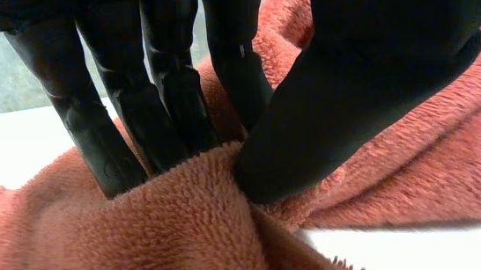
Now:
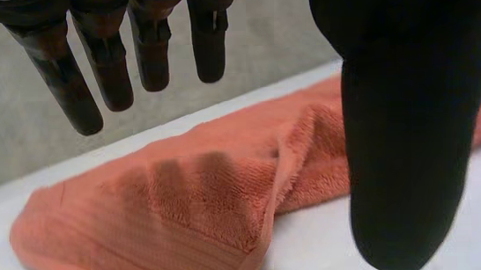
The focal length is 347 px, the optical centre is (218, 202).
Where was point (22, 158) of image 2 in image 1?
out of view
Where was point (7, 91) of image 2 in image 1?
out of view
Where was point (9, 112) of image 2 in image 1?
out of view
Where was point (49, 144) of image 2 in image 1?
out of view
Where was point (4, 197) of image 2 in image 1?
out of view
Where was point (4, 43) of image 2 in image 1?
out of view
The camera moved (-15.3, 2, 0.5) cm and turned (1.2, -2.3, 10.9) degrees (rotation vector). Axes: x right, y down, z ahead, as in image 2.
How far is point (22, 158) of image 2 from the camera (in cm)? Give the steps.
Match in image 1: out of view, so can't triangulate
Depth ~ 61.5 cm
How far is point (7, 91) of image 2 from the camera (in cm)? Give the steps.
Match in image 1: out of view, so can't triangulate
Depth ~ 57.2 cm
